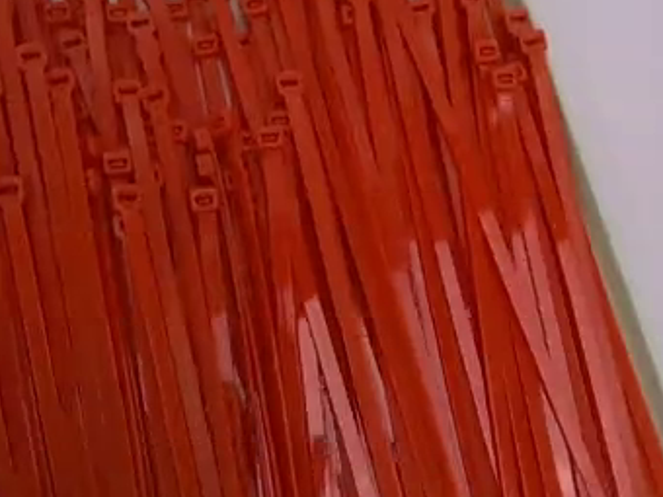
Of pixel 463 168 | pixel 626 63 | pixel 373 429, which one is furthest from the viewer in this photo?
pixel 626 63

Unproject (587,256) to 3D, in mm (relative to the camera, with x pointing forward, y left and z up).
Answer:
(270, -93, -3)

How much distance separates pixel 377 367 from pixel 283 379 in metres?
0.031

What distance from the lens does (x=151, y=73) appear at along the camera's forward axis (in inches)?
10.56

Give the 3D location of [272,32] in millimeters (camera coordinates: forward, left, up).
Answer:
(275, 21, 77)

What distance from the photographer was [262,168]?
0.855ft

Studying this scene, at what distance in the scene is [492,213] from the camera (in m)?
0.267

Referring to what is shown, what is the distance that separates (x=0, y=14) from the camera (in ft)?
0.854

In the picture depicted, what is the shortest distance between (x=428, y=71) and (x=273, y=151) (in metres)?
0.064

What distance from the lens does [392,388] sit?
9.80 inches

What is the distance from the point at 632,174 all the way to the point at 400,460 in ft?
0.466

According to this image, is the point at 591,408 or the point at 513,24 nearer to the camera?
the point at 591,408

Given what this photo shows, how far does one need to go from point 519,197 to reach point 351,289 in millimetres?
69

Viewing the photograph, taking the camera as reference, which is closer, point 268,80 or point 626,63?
point 268,80

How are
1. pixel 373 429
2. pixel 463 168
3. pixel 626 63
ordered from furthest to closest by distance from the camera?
1. pixel 626 63
2. pixel 463 168
3. pixel 373 429

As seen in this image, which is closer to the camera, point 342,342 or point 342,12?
point 342,342

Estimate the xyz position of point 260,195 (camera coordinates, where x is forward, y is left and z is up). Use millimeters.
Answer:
(261, 24, 18)

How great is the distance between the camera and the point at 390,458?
0.805 ft

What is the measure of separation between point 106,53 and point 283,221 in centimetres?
8.5

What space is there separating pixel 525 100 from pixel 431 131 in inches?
1.46

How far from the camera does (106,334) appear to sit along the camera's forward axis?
0.800 feet

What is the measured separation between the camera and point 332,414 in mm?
248

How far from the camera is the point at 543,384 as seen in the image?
0.258 meters
